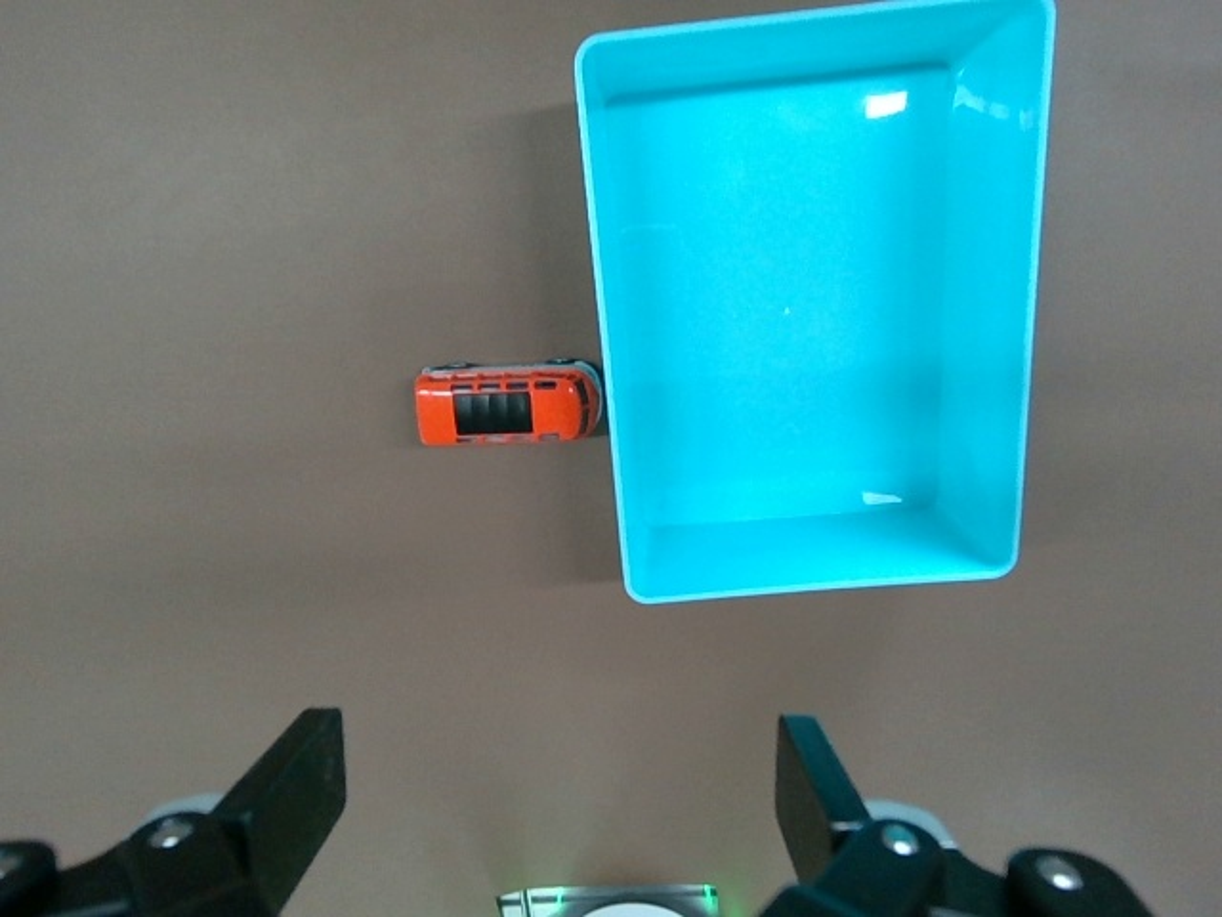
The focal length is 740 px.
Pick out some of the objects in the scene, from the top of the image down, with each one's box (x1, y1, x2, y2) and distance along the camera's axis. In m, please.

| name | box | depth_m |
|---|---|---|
| blue plastic bin | [577, 0, 1054, 602] | 0.493 |
| orange toy bus | [414, 359, 603, 445] | 0.477 |

